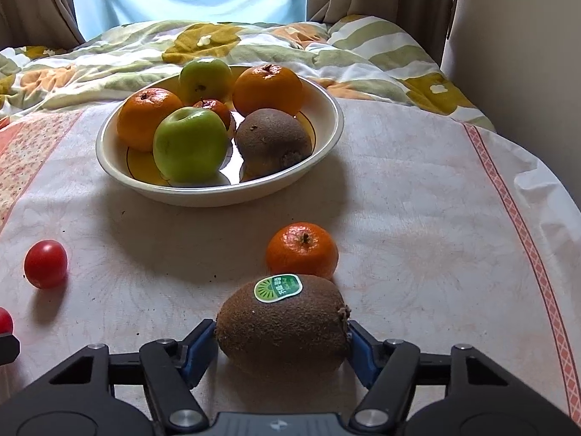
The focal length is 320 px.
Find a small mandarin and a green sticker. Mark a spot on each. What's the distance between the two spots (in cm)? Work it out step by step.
Small mandarin: at (301, 251), depth ≈ 15.9 cm
Green sticker: at (279, 288), depth ≈ 12.2 cm
Offset in the image plane ≈ 1.9 cm
Depth offset = 15.9 - 12.2 = 3.7 cm
Total distance = √(offset in the image plane² + depth offset²) = √(1.9² + 3.7²) = 4.2 cm
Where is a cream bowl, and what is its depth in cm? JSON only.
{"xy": [328, 136], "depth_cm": 22.3}
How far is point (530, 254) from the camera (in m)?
0.198
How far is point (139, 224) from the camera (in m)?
0.205
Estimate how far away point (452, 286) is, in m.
0.181
